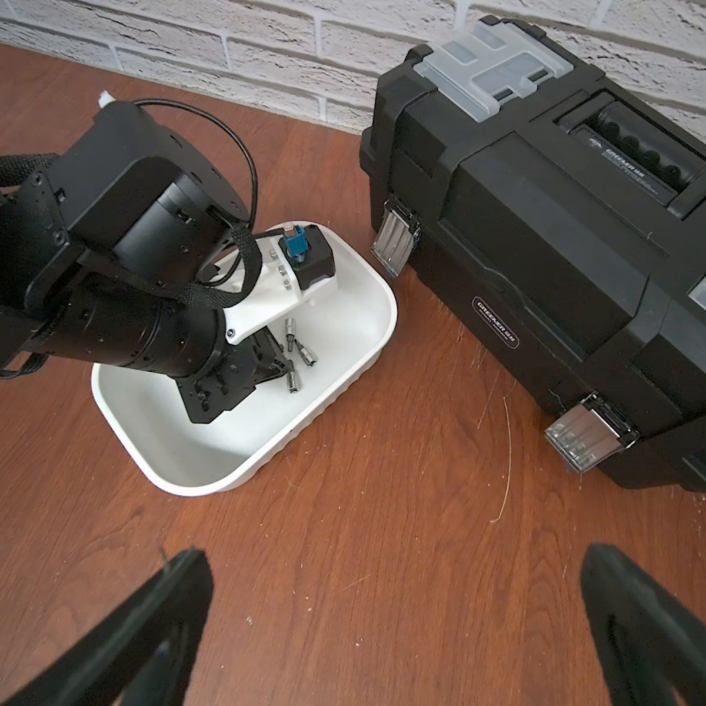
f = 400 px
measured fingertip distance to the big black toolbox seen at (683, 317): 25 centimetres
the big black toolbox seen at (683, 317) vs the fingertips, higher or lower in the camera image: higher
